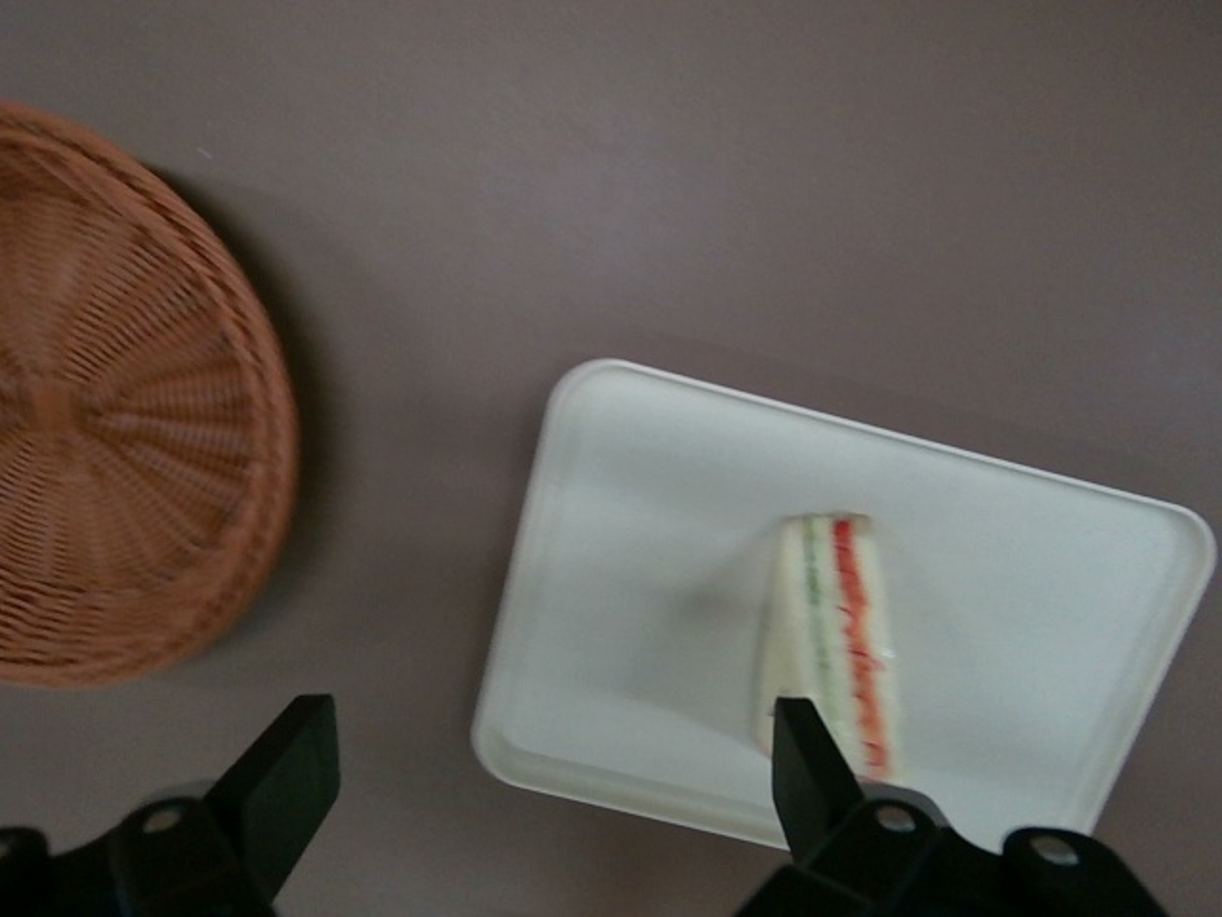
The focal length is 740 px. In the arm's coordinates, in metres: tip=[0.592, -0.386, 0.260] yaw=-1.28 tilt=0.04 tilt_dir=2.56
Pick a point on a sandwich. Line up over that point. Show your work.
Sandwich: pixel (835, 619)
Going straight down, the gripper lands at: (606, 473)
Offset right in the picture ~ 0.119 m
Offset up in the picture ~ -0.068 m
Picture right, in the arm's axes = (cos(yaw), sin(yaw)) = (cos(-1.28), sin(-1.28)) = (0.287, -0.958)
Picture up, in the arm's axes = (-sin(yaw), cos(yaw)) = (0.958, 0.287)
Move = offset right * picture right + offset up * picture up = 0.119 * (0.287, -0.958) + (-0.068) * (0.958, 0.287) = (-0.031, -0.134) m
New position = tip + move = (0.592, -0.386) + (-0.031, -0.134) = (0.561, -0.520) m
Length of the move = sqrt((-0.031)**2 + (-0.134)**2) = 0.138 m
Lined up already (within 0.02 m)? 0.138 >= 0.02, so no
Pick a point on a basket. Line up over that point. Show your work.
Basket: pixel (115, 419)
Going straight down, the gripper lands at: (606, 473)
Offset right in the picture ~ -0.268 m
Offset up in the picture ~ 0.034 m
Picture right, in the arm's axes = (cos(yaw), sin(yaw)) = (cos(-1.28), sin(-1.28)) = (0.287, -0.958)
Picture up, in the arm's axes = (-sin(yaw), cos(yaw)) = (0.958, 0.287)
Move = offset right * picture right + offset up * picture up = -0.268 * (0.287, -0.958) + 0.034 * (0.958, 0.287) = (-0.044, 0.267) m
New position = tip + move = (0.592, -0.386) + (-0.044, 0.267) = (0.548, -0.119) m
Length of the move = sqrt((-0.044)**2 + 0.267**2) = 0.271 m
Lined up already (within 0.02 m)? 0.271 >= 0.02, so no
